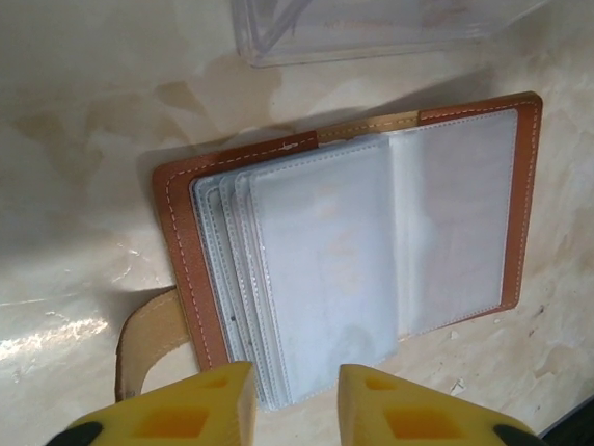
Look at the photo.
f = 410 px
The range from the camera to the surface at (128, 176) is 118mm.
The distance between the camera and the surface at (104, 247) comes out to 121mm.
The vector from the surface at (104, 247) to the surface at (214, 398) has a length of 69mm.
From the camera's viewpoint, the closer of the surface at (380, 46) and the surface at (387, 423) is the surface at (387, 423).
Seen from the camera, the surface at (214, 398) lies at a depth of 71mm.
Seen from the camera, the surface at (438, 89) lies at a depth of 169mm.
